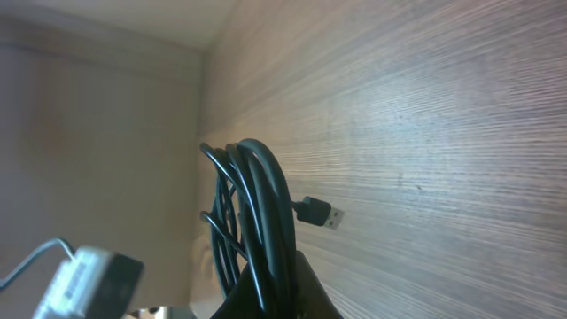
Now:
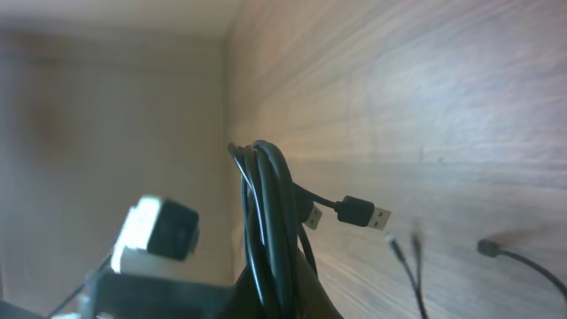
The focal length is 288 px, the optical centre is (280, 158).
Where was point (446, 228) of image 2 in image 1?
[419, 255]
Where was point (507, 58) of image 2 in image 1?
[487, 97]
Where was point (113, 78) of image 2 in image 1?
[82, 72]
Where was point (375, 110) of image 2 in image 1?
[356, 133]
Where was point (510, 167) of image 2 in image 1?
[485, 201]
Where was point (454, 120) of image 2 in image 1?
[433, 151]
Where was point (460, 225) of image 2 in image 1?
[433, 254]
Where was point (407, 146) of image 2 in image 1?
[386, 172]
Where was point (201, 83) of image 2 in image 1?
[177, 89]
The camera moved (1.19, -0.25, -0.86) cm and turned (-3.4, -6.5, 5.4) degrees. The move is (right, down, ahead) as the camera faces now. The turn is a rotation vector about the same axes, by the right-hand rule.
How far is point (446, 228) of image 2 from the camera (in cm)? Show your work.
In image 1: (419, 255)
Lens distortion: small
With the camera's turn undone = (419, 255) rotated by (3.4, 6.5, -5.4) degrees = (467, 226)
Disparity in x = 467 − 446 = 21 px
Pixels from centre = 467 − 280 = 187 px
Depth = (focal length × move right − pixels from centre × move ahead) ÷ disparity = (288 × 1.19 − 187 × (-0.86)) ÷ 21 = (342.72 − (-160.82)) ÷ 21 = 503.54 ÷ 21 = 24.0 cm
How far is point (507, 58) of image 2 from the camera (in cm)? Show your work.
In image 1: (487, 97)
Lens distortion: small
With the camera's turn undone = (487, 97) rotated by (3.4, 6.5, -5.4) degrees = (537, 49)
Disparity in x = 537 − 507 = 30 px
Pixels from centre = 537 − 280 = 257 px
Depth = (focal length × move right − pixels from centre × move ahead) ÷ disparity = (288 × 1.19 − 257 × (-0.86)) ÷ 30 = (342.72 − (-221.02)) ÷ 30 = 563.74 ÷ 30 = 18.8 cm
